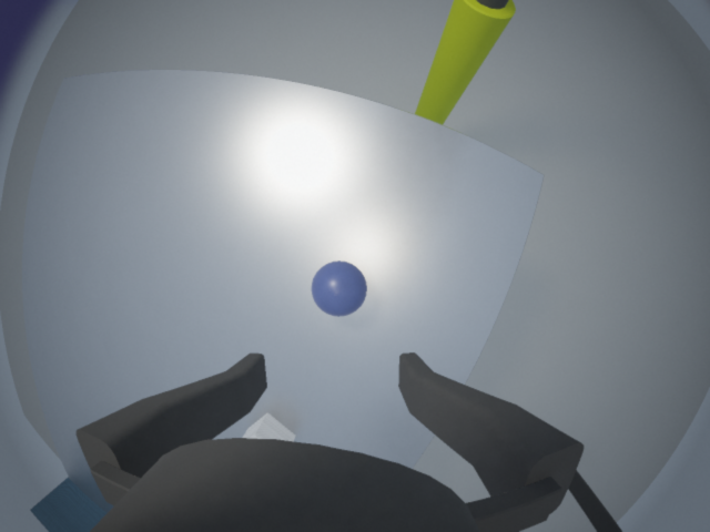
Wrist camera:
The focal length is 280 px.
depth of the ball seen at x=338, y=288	0.257 m
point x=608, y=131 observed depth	1.044 m
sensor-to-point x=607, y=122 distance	1.038 m
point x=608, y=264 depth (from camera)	1.134 m
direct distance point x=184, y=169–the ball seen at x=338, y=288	0.262 m
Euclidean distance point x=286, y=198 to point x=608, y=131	1.874 m
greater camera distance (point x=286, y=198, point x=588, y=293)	point x=588, y=293
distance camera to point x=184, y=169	0.310 m
